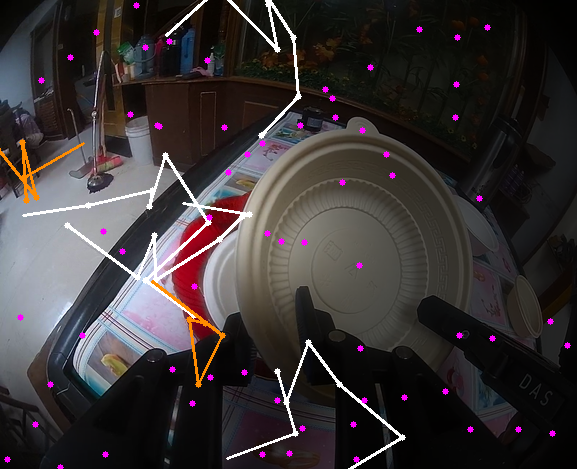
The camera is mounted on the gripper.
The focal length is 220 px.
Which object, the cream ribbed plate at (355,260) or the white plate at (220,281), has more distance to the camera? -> white plate
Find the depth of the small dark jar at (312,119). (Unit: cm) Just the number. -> 51.6
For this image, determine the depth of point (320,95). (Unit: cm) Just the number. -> 107.0
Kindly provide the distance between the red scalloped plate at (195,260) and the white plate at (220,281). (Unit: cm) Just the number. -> 2.9
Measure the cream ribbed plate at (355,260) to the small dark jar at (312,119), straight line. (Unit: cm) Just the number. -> 49.5
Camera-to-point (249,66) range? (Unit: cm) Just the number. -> 109.3
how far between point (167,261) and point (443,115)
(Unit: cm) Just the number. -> 159.7
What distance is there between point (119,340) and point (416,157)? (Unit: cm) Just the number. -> 27.3
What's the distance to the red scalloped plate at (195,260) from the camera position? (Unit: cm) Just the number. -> 17.8
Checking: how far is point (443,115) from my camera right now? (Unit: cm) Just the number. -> 96.0
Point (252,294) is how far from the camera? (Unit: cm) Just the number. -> 8.6
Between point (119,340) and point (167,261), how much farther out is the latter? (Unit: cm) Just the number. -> 7.3
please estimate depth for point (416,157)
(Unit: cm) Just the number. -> 11.0
